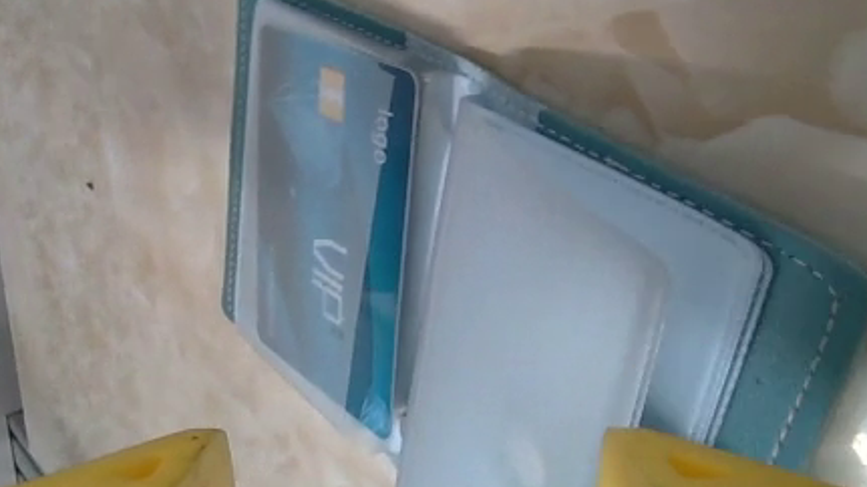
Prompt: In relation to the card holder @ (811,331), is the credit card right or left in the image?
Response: left

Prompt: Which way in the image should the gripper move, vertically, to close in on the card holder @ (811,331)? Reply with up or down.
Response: up

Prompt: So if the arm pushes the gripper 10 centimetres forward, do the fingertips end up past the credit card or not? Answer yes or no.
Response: yes

